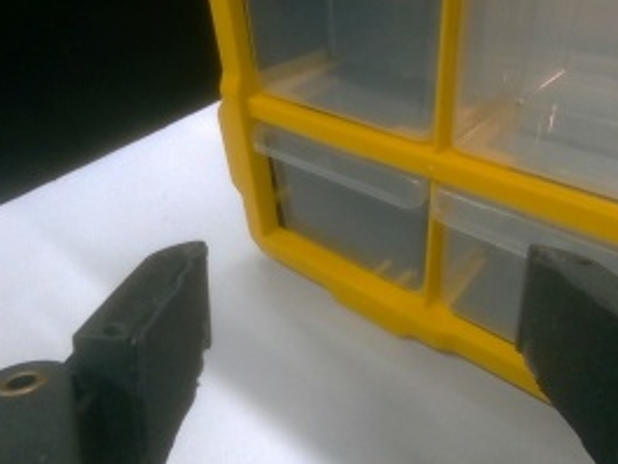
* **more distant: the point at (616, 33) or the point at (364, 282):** The point at (364, 282).
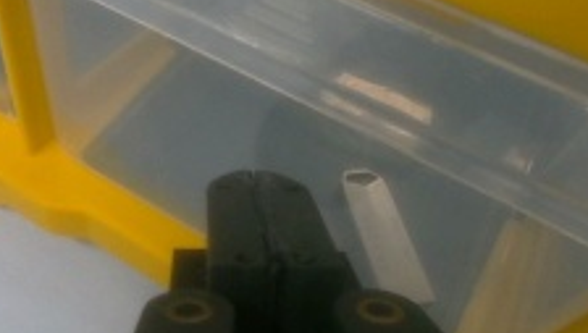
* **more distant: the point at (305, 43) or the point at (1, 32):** The point at (1, 32).
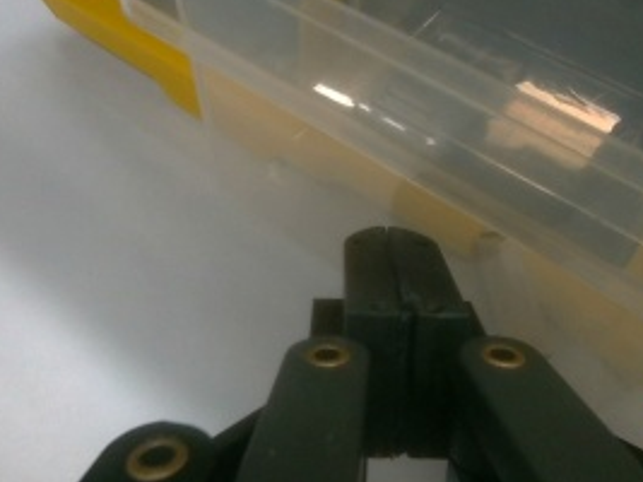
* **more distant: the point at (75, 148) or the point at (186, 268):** The point at (75, 148).
